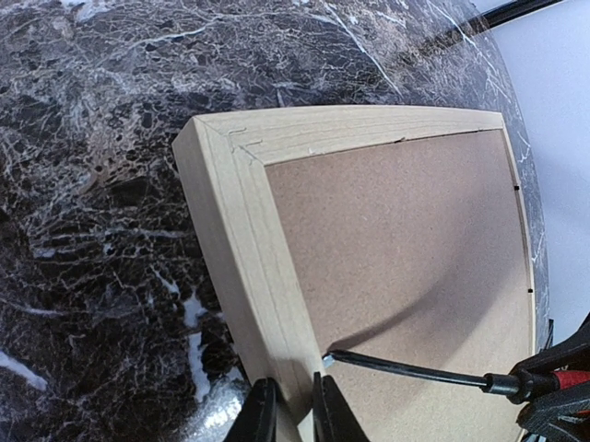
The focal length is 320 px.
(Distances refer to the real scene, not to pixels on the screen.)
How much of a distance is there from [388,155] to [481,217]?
0.124 metres

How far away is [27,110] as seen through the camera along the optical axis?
73mm

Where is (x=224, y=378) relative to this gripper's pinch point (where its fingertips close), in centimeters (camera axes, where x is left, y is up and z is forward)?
(2.5, -0.2, 1.1)

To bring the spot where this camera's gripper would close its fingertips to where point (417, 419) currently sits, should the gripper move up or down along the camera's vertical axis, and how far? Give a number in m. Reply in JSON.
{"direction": "down", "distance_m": 0.058}

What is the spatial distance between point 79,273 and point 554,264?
0.774 m

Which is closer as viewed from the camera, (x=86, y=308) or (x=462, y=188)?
(x=86, y=308)

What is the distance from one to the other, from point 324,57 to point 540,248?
547 millimetres

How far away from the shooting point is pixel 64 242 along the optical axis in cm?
7.9

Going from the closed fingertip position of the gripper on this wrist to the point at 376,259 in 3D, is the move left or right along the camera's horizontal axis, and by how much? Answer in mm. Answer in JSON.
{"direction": "right", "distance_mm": 37}

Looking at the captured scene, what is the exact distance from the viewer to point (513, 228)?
0.265 metres

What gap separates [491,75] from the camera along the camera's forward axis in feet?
1.259

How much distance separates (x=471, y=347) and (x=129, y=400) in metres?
0.211

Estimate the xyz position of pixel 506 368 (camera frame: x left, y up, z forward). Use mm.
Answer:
(-215, -144, 235)

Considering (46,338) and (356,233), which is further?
(356,233)

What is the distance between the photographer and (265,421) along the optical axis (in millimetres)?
66

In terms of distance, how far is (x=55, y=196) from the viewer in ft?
0.258

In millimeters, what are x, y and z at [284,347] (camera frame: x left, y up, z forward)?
(1, -38, 92)

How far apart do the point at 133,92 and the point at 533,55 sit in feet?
2.584

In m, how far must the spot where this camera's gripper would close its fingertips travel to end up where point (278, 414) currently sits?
0.010

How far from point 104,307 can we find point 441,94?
279mm

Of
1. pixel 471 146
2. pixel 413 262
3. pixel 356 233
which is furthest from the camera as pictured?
pixel 471 146

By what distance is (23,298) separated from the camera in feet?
0.227

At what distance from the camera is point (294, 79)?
5.49 inches

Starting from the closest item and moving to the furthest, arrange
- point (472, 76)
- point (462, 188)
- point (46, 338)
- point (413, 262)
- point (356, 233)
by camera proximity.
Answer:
point (46, 338) → point (356, 233) → point (413, 262) → point (462, 188) → point (472, 76)

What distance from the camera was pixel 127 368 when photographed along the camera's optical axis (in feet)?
0.279

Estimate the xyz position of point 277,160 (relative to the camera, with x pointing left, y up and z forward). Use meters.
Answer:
(0.003, 0.020, 0.099)

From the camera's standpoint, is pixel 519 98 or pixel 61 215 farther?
pixel 519 98
